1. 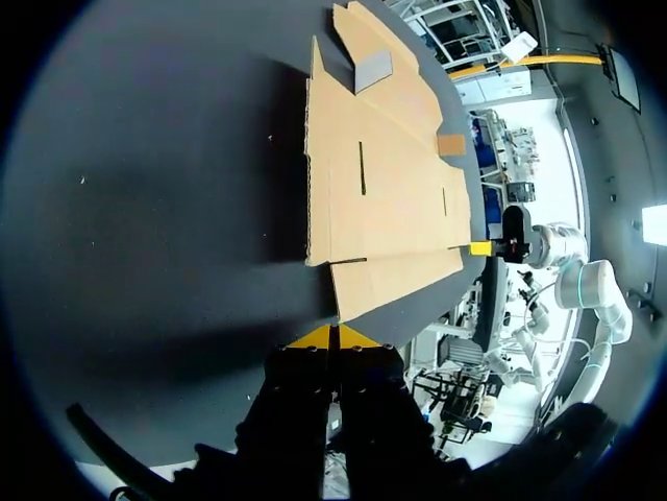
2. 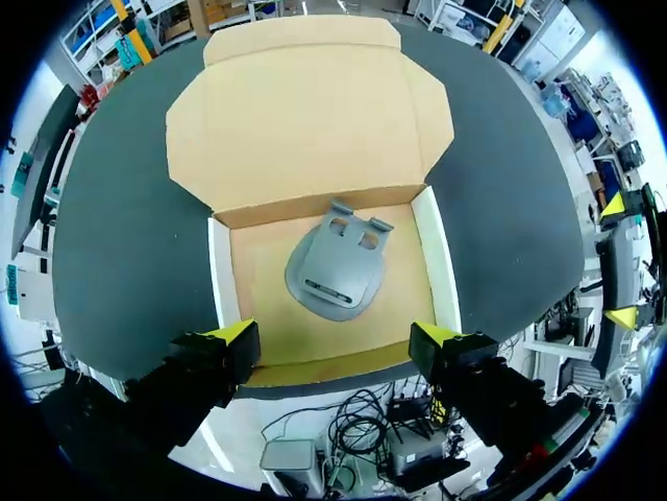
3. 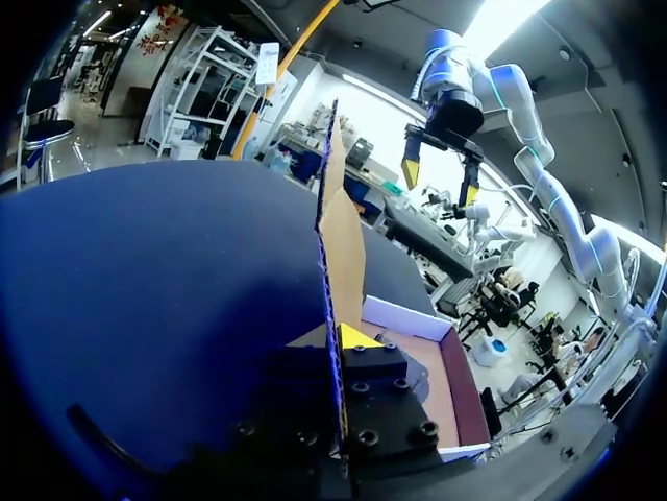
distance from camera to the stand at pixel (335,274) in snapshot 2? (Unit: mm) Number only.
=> 177
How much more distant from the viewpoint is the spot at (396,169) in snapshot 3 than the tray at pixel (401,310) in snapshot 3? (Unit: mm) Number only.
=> 4245
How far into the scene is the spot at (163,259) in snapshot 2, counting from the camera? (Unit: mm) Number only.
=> 187
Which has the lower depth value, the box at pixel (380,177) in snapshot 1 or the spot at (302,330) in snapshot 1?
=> spot at (302,330) in snapshot 1
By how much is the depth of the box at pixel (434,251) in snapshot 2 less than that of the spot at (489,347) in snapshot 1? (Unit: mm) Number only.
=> 870
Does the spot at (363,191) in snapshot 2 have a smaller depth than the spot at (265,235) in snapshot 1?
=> No
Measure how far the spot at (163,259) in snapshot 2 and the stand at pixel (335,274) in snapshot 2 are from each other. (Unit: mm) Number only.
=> 188
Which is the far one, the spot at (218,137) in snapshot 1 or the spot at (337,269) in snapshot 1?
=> spot at (337,269) in snapshot 1
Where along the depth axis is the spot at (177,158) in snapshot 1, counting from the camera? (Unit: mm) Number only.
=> 76
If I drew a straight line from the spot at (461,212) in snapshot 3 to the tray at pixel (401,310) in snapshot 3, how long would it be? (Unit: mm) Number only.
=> 1352
